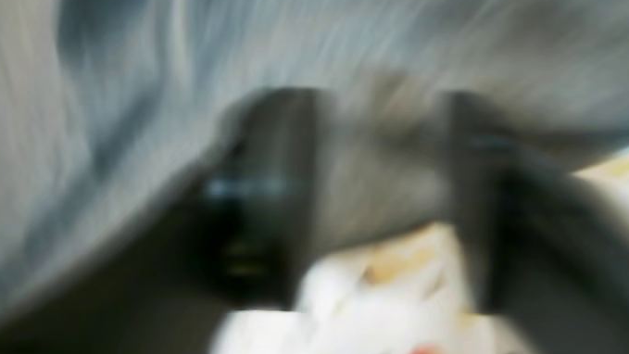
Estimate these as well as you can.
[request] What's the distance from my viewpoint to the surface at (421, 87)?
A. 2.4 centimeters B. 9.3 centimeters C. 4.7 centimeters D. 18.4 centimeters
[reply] D
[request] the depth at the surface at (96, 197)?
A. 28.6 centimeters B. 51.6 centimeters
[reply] A
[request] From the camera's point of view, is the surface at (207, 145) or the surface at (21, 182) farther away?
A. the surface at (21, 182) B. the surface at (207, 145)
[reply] A
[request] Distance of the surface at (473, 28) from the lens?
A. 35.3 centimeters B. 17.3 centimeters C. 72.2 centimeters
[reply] B
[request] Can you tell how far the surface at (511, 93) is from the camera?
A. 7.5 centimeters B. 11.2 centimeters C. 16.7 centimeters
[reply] C
